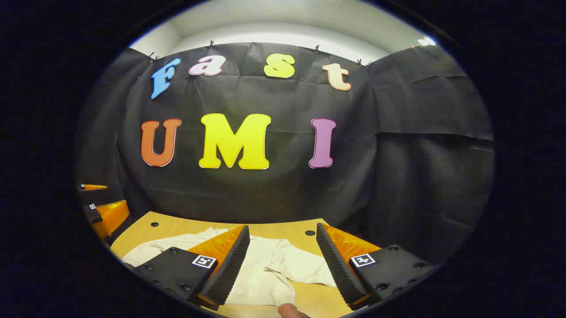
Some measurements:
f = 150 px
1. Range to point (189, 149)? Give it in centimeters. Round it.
Approximately 63 centimeters.
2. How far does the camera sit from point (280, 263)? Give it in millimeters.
Approximately 394 millimeters.
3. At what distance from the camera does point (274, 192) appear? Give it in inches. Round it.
Approximately 31 inches.
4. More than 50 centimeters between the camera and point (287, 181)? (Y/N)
Y.
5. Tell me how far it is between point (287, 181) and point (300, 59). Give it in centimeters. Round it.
Approximately 108 centimeters.
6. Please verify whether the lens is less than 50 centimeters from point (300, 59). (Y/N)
N.
